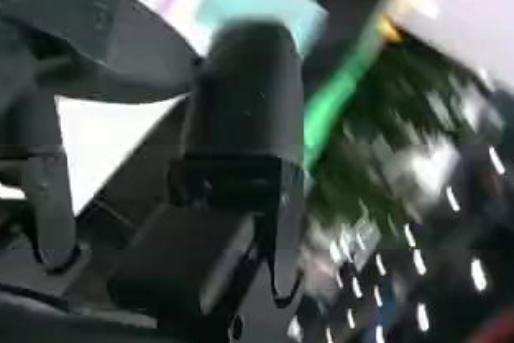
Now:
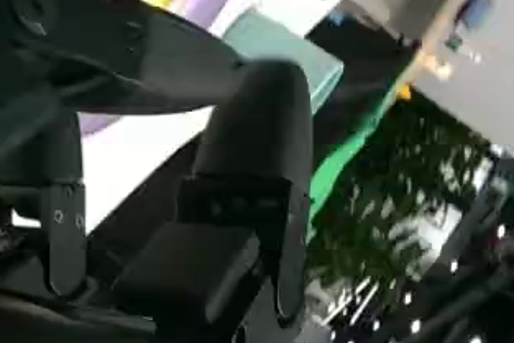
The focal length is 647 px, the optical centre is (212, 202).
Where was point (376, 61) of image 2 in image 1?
[360, 4]
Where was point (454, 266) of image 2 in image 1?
[454, 205]
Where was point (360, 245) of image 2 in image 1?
[358, 189]
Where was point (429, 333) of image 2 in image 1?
[433, 270]
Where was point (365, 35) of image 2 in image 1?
out of view
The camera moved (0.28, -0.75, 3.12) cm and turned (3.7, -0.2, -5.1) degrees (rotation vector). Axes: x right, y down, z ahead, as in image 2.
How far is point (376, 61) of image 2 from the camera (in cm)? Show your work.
Match in image 1: (360, 4)
Lens distortion: small
Without the rotation = (360, 4) rotated by (-3.7, 0.2, 5.1) degrees = (375, 62)
Parallax in x = 375 - 376 = -1 px, too small to triangulate
Depth: about 120.7 cm
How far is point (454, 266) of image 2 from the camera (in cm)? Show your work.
Match in image 1: (454, 205)
Lens distortion: small
Without the rotation = (454, 205) rotated by (-3.7, 0.2, 5.1) degrees = (454, 269)
Parallax in y = 269 - 266 = 3 px, too small to triangulate
Depth: about 521.0 cm
